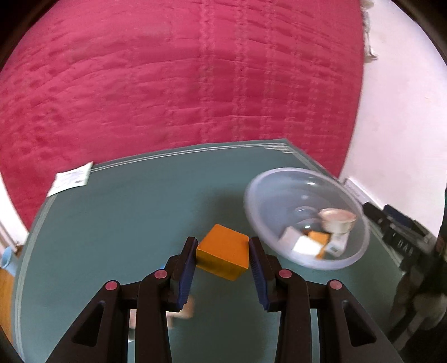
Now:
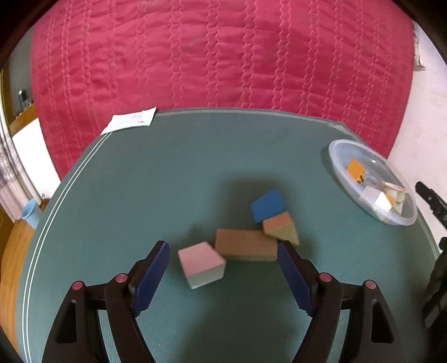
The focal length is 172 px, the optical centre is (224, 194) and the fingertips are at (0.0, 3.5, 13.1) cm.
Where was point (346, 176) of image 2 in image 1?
[259, 222]
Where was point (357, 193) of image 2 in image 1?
[271, 242]
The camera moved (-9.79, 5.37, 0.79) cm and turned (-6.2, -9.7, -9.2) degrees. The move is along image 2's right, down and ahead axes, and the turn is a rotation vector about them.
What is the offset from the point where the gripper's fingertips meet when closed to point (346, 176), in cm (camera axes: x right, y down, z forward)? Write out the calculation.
Same point in image 1: (259, 222)
Lens distortion: too large to triangulate
Depth ≈ 20.0 cm
Right of the camera ≈ 17.3 cm
Down from the camera ≈ -2.6 cm
Offset = (right, down, depth) - fingertips = (17.3, -2.6, 20.0) - (0.0, 3.5, 13.1) = (17.3, -6.1, 6.9) cm
Between the fingers? no
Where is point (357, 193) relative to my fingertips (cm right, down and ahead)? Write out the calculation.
Same point in image 1: (271, 242)
Lens distortion: too large to triangulate
Depth ≈ 18.9 cm
Right of the camera ≈ 18.6 cm
Down from the camera ≈ -0.3 cm
Offset = (right, down, depth) - fingertips = (18.6, -0.3, 18.9) - (0.0, 3.5, 13.1) = (18.6, -3.8, 5.8) cm
Between the fingers? no
